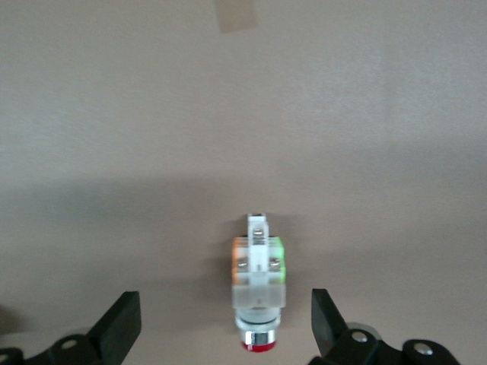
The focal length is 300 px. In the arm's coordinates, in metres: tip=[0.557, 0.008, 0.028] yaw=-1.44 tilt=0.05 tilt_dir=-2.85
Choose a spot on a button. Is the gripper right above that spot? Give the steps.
Button: at (259, 295)
Spot straight below the gripper: (230, 267)
Gap right in the image ≈ 0.018 m
Gap up in the image ≈ -0.002 m
Image right, in the arm's axes = (cos(yaw), sin(yaw)) = (cos(-1.44), sin(-1.44)) = (0.130, -0.991)
Image up, in the arm's axes = (-sin(yaw), cos(yaw)) = (0.991, 0.130)
Move = gap right × image right + gap up × image up = 0.018 × (0.130, -0.991) + (-0.002) × (0.991, 0.130) = (0.000, -0.018) m
Goal = tip + move = (0.557, 0.008) + (0.000, -0.018) = (0.557, -0.010) m
Length of the move = √(0.000² + (-0.018)²) = 0.018 m
Lined up (within 0.02 m)? 0.018 < 0.02, so yes
